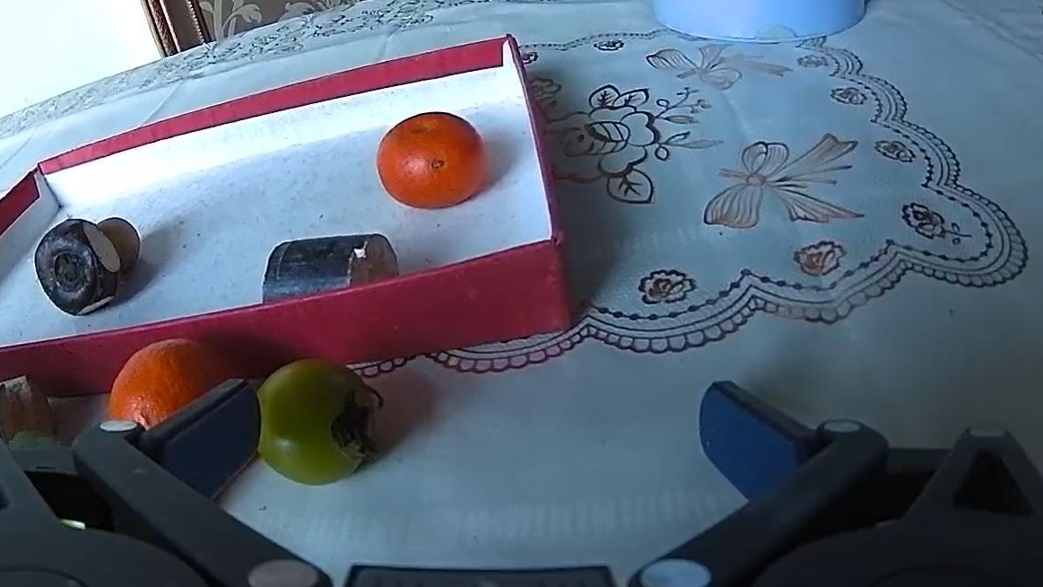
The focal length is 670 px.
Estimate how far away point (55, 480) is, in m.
0.073
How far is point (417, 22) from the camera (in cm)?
54.4
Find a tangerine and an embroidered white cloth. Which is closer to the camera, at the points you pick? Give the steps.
Tangerine: at (432, 154), depth ≈ 26.1 cm
Embroidered white cloth: at (935, 219), depth ≈ 19.9 cm
Depths: 19.9 < 26.1
Closer: embroidered white cloth
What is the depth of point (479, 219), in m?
0.262
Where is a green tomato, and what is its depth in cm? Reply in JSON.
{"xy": [317, 409], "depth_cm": 16.2}
